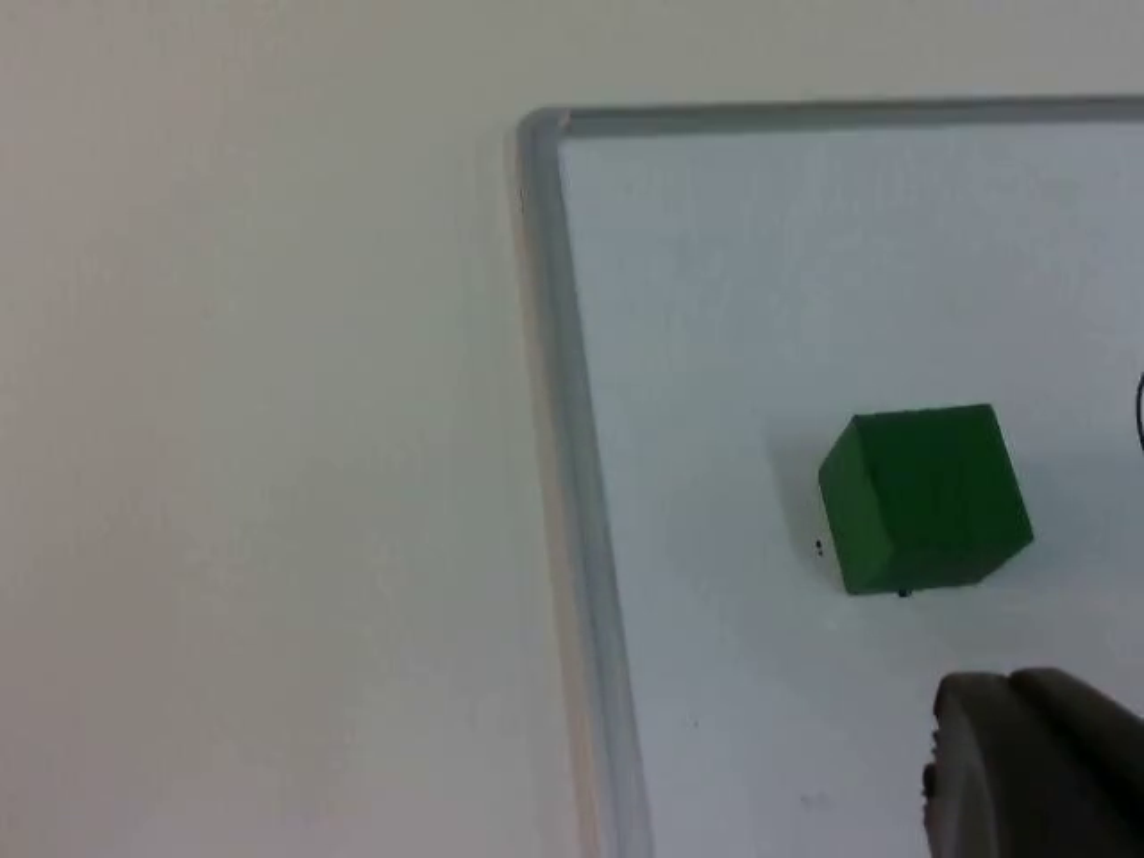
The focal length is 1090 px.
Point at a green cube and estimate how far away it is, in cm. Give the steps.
Pixel: (919, 487)
Opposite edges: (830, 519), (1014, 475)
Span in the image = √((1014 - 830)² + (519 - 475)²) = 189 px
Real span ≈ 6.4 cm
Depth = focal length · real span / span in the image = 1090 · 6.4 / 189 = 36.9 cm
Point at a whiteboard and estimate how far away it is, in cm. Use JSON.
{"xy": [760, 276], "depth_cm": 46.0}
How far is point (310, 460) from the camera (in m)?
0.404
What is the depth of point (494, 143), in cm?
48.4
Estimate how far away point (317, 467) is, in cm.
40.3
